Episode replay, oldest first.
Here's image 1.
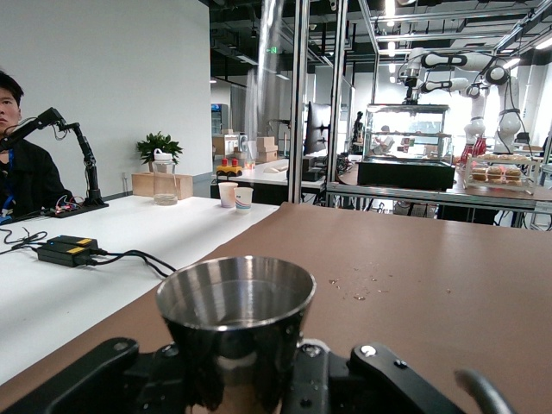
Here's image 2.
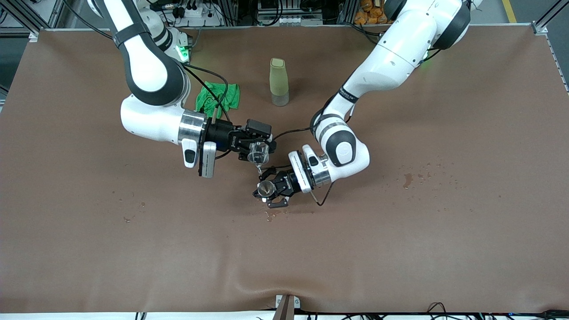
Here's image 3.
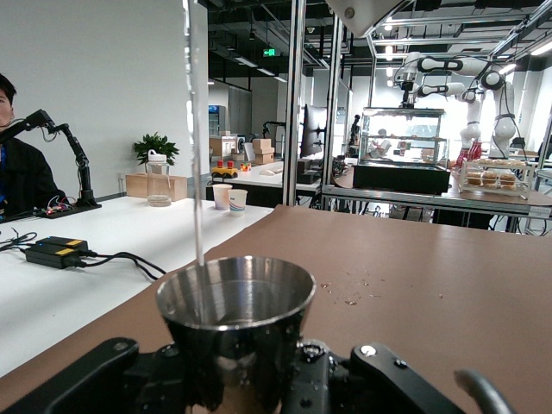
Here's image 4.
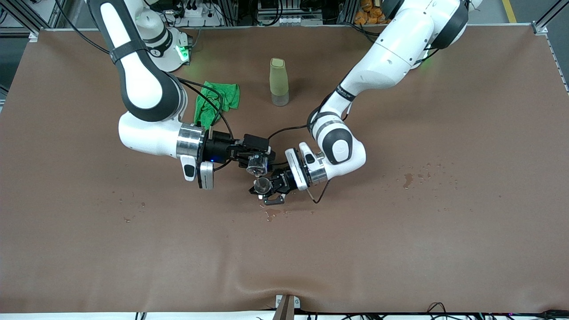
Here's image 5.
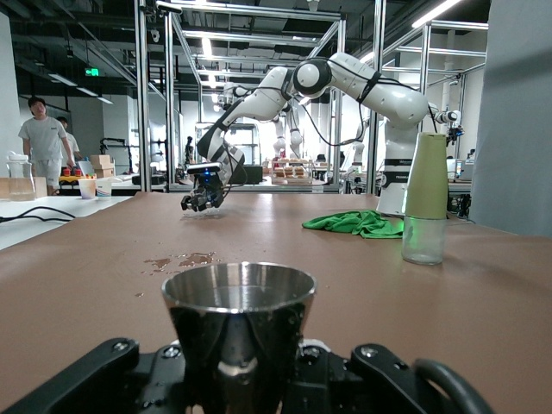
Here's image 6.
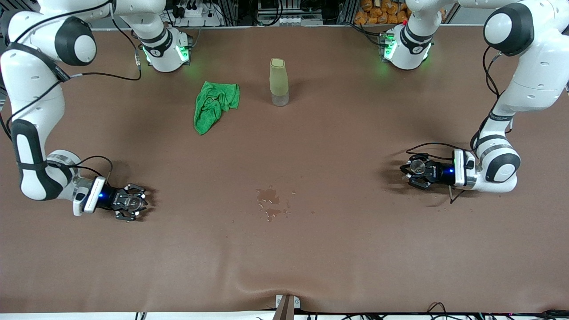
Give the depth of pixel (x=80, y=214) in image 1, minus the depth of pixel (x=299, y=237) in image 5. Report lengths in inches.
12.5 in.
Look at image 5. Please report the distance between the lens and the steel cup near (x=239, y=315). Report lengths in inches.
3.3 in.
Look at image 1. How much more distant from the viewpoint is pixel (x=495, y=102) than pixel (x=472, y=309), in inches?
62.4 in.
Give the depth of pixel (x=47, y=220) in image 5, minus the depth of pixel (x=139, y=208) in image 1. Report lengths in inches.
-9.2 in.
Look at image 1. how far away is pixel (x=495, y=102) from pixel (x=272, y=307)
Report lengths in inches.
101.3 in.
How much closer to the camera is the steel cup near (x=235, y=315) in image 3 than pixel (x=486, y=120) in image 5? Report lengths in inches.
64.0 in.
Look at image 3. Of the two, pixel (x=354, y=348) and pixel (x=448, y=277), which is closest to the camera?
Pixel (x=354, y=348).
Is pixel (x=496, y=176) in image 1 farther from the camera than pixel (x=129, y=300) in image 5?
Yes.
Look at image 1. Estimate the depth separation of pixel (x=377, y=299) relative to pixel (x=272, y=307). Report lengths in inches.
18.2 in.
